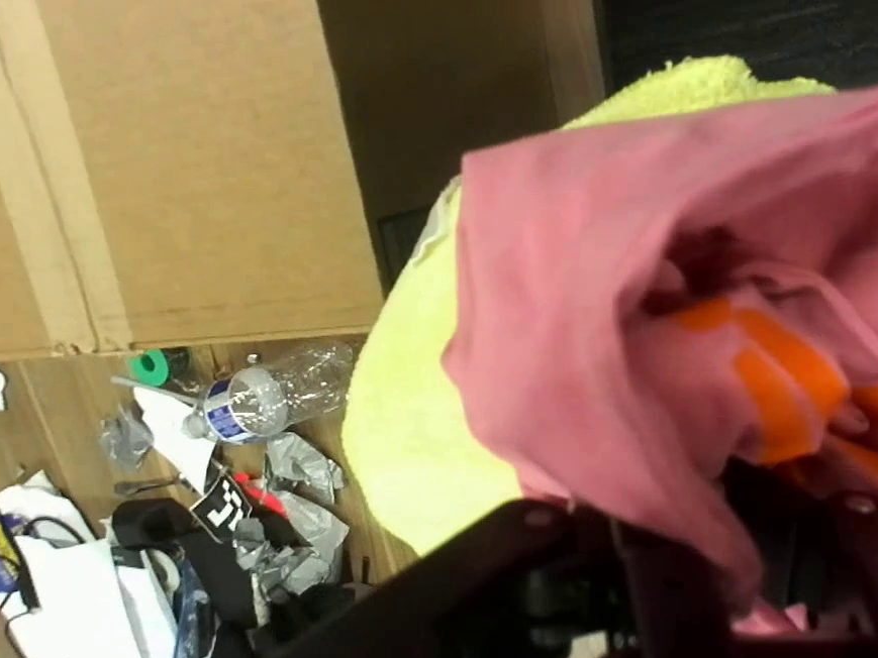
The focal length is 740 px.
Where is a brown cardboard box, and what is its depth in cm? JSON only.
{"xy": [128, 203], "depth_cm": 35.4}
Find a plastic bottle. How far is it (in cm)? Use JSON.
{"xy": [276, 395], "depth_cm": 67.6}
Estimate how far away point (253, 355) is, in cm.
71.4
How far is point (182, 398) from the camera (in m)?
0.746
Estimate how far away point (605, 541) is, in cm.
12.0
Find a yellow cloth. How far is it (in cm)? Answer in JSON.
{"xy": [433, 480], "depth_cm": 22.1}
